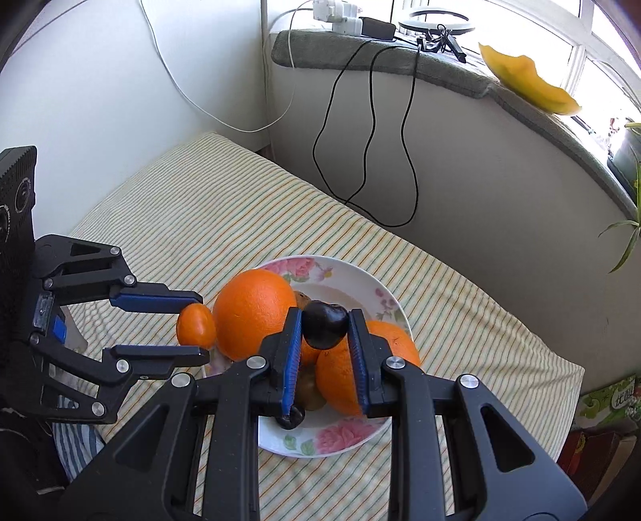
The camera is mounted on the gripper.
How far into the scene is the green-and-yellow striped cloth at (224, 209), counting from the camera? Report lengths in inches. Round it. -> 12 in
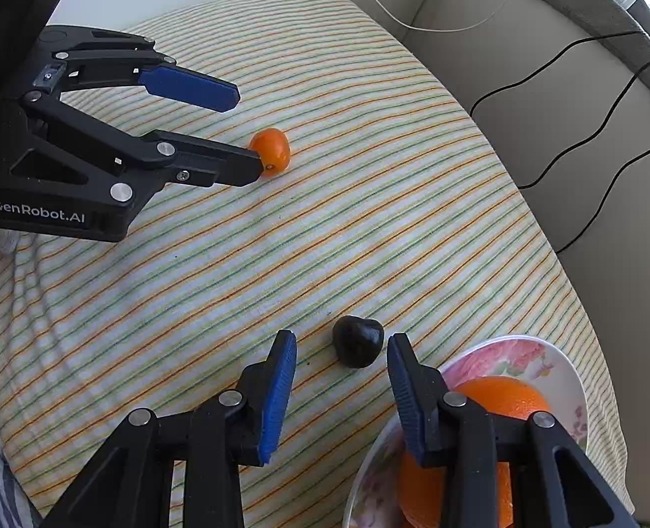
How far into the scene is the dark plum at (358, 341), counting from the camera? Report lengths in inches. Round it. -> 5 in
